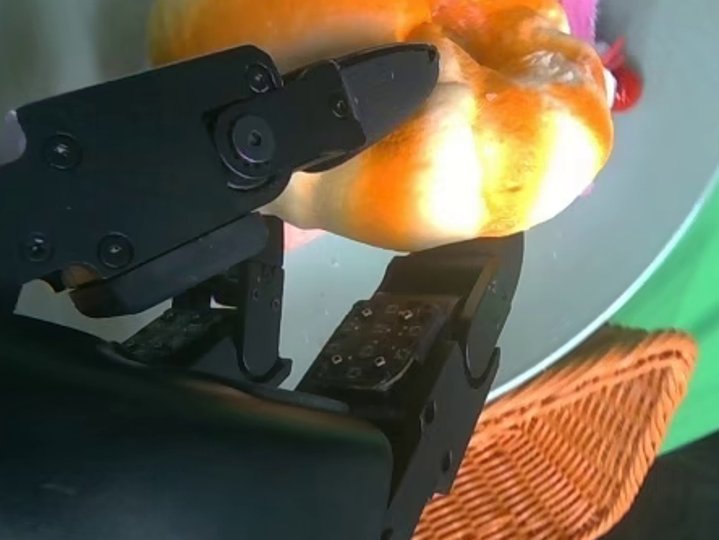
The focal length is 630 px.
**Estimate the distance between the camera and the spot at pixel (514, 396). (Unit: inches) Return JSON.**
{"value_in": 9.3}

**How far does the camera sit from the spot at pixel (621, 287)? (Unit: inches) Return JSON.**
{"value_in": 8.6}

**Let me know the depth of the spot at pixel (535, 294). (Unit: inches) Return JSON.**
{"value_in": 9.1}

